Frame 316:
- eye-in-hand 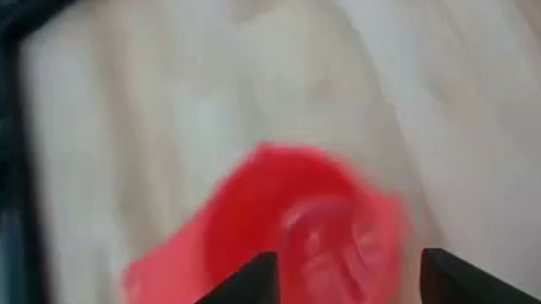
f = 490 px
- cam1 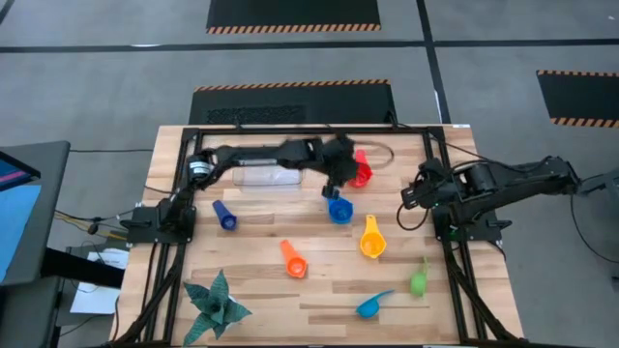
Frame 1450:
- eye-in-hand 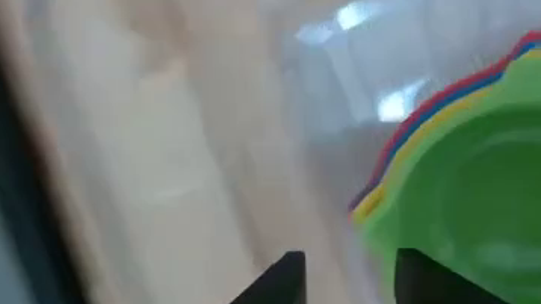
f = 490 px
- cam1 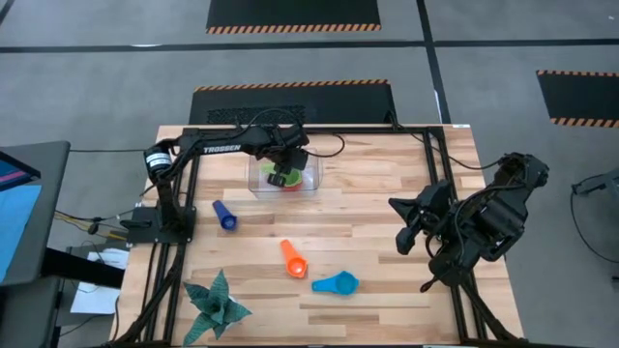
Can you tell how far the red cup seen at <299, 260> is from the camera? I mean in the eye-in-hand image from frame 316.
I'd say 23.0 centimeters.

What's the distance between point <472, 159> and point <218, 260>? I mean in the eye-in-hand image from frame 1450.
approx 13.4 centimeters

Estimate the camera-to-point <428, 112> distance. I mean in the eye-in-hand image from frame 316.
That's 23.2 centimeters.

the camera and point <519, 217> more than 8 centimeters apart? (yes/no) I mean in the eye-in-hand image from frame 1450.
yes

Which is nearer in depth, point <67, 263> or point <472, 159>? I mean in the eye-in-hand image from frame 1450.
Point <472, 159>.

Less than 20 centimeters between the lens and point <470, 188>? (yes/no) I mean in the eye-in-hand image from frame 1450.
yes

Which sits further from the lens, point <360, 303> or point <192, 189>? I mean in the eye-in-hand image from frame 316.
That would be point <192, 189>.

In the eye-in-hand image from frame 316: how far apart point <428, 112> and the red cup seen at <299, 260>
Roughly 9.4 centimeters in a straight line.

